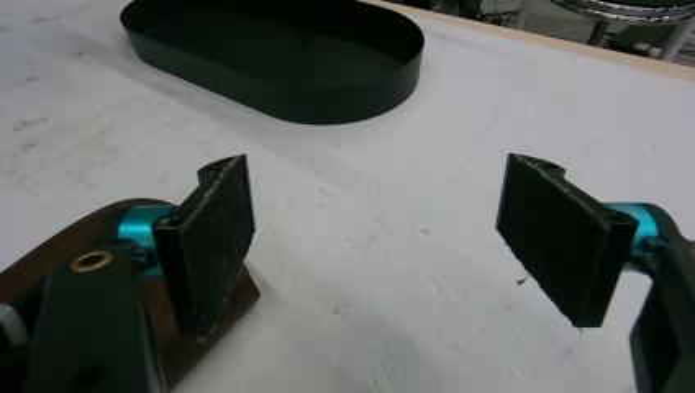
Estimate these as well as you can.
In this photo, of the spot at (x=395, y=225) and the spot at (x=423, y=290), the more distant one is the spot at (x=395, y=225).
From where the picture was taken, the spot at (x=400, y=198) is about 8.0 inches away.
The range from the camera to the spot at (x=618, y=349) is 5.7 inches.
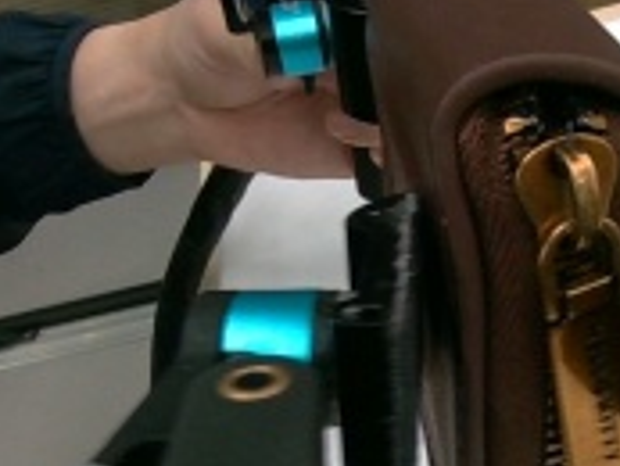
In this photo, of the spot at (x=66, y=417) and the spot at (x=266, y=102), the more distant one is the spot at (x=66, y=417).
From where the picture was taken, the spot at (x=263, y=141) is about 13.2 inches away.
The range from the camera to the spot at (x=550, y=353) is 3.8 inches.
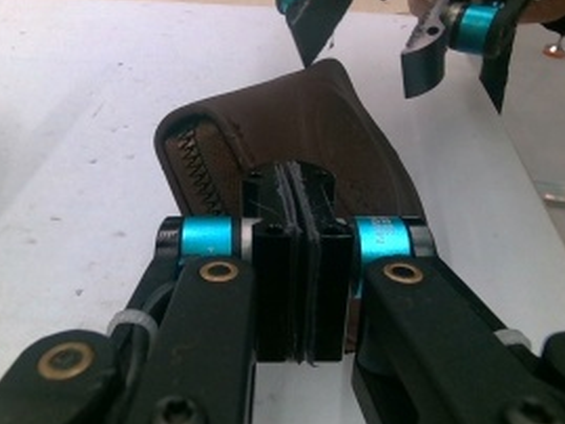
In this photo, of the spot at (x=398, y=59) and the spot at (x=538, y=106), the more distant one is the spot at (x=538, y=106).
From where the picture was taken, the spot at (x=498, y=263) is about 7.8 inches away.
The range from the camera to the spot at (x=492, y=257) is 7.9 inches.
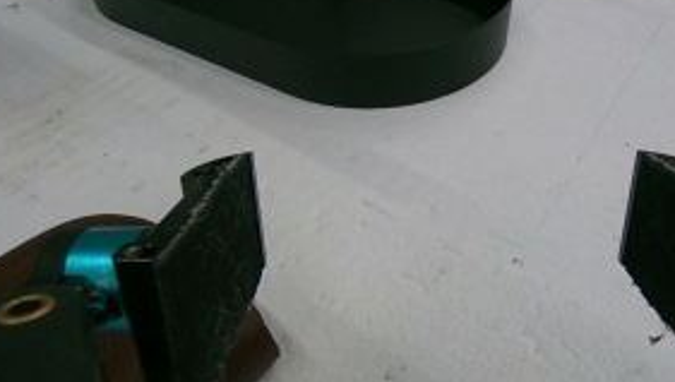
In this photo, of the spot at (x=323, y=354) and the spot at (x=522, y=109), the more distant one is the spot at (x=522, y=109).
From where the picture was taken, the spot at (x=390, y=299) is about 7.0 inches away.
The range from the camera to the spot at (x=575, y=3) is 12.5 inches.
